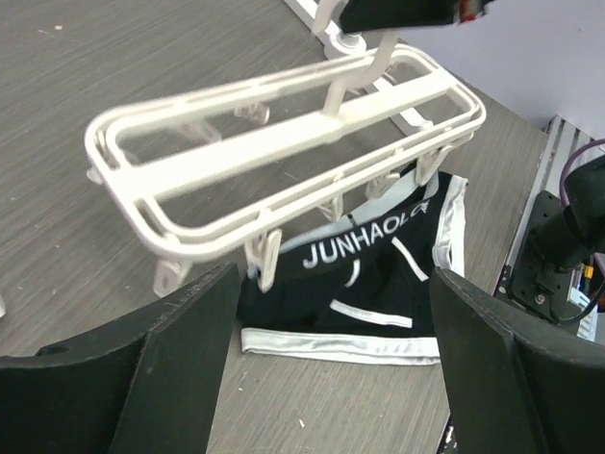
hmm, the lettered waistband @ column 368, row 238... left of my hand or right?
Right.
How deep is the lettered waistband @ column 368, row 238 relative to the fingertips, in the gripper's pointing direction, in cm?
About 16.7 centimeters.
